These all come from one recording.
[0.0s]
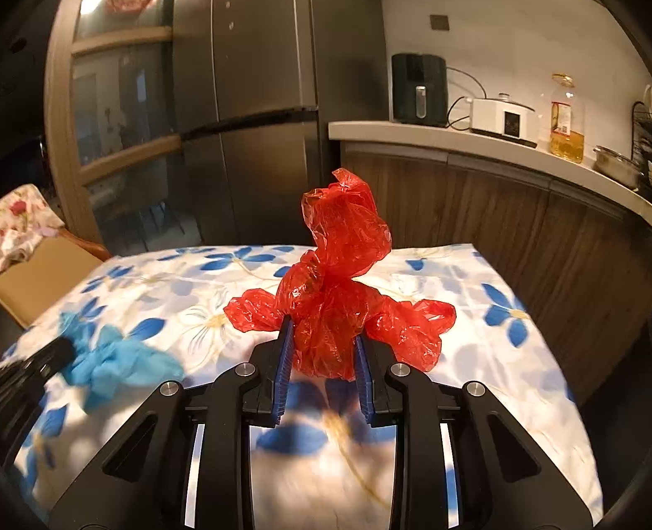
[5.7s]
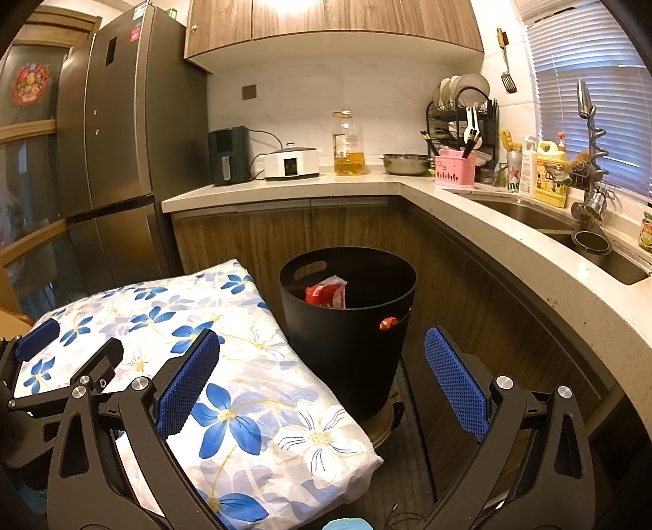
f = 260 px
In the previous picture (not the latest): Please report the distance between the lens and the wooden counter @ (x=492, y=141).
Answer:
Somewhere near 45.0 centimeters.
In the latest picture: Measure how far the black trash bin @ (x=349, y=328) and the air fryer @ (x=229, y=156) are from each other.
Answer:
~113.2 centimeters
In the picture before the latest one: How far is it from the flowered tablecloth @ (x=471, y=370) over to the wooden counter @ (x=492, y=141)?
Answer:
About 54.1 centimeters apart.
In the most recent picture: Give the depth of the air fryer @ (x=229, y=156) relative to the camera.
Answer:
It's 111.3 centimeters away.
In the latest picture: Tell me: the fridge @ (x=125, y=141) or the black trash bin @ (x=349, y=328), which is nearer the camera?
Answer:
Looks like the black trash bin.
